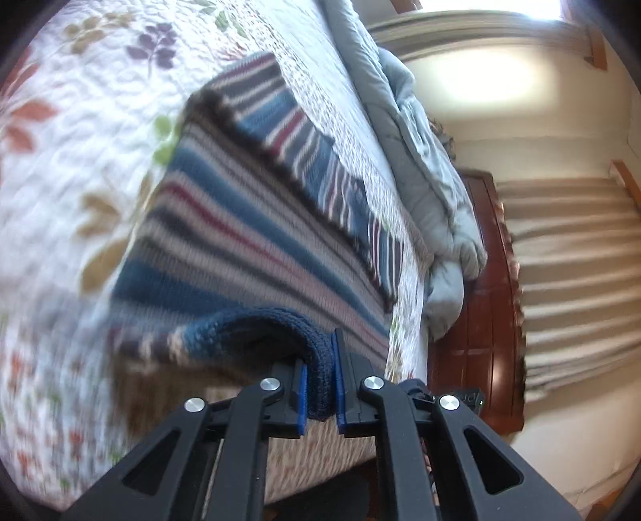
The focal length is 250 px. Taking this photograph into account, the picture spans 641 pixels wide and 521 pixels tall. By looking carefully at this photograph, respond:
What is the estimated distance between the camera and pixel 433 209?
0.856 m

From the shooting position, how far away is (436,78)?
1.290 m

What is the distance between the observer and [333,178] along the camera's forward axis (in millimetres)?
379

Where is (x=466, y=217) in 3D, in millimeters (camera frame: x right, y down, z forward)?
(727, -275, 1038)

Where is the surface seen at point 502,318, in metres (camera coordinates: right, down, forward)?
(1.019, 0.255, 1.073)

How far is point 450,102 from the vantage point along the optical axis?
1.468 meters

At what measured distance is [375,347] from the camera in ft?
1.551

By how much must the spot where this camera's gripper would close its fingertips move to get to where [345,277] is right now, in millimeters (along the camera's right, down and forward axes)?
(40, -26, 260)

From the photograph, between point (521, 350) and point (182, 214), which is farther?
point (521, 350)

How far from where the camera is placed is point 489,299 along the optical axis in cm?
114.4

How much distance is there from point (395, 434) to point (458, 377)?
128.9 cm

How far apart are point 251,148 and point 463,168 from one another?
1910 mm

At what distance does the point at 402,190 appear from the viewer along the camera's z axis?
34.28 inches

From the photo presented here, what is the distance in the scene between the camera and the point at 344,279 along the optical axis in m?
0.387

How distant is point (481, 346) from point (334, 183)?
1.198m

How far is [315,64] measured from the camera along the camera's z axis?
494 mm

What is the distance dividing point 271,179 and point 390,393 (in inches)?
10.14

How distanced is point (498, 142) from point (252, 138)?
2.476m

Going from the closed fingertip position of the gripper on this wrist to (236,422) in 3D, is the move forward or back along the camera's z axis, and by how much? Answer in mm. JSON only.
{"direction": "back", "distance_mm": 72}

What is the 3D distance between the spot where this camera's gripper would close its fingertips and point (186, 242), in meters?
0.126

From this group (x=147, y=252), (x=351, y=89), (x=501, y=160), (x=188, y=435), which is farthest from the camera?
(x=501, y=160)

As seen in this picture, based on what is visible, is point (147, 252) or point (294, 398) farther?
point (147, 252)

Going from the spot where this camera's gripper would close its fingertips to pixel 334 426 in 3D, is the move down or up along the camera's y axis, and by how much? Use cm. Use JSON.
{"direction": "down", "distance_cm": 21.7}

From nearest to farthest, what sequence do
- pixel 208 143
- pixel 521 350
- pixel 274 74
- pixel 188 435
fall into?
pixel 188 435 < pixel 208 143 < pixel 274 74 < pixel 521 350

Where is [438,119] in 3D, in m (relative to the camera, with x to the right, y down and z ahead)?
(1.040, -1.350, 1.670)

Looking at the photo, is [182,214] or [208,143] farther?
[208,143]

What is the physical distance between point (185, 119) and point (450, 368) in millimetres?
1353
